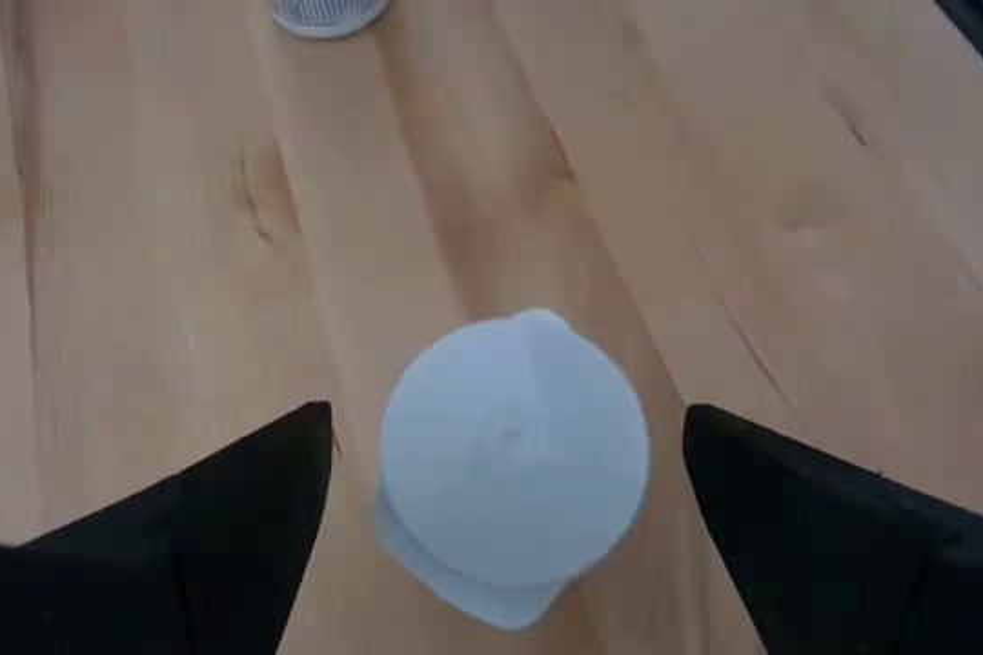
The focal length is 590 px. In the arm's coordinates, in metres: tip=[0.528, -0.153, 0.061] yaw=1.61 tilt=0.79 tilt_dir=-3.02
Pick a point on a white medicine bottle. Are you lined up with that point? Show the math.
White medicine bottle: pixel (516, 463)
Spot straight below the gripper: (520, 435)
Gap right in the image ~ -0.001 m
Gap up in the image ~ -0.011 m
Image right, in the arm's axes = (cos(yaw), sin(yaw)) = (cos(1.61), sin(1.61)) = (-0.039, 0.999)
Image up, in the arm's axes = (-sin(yaw), cos(yaw)) = (-0.999, -0.039)
Move = gap right * image right + gap up * image up = -0.001 * (-0.039, 0.999) + (-0.011) * (-0.999, -0.039) = (0.011, -0.001) m
New position = tip + move = (0.528, -0.153) + (0.011, -0.001) = (0.539, -0.154) m
Distance to move = sqrt(0.011**2 + (-0.001)**2) = 0.011 m
Lined up (within 0.02 m)? 0.011 < 0.02, so yes
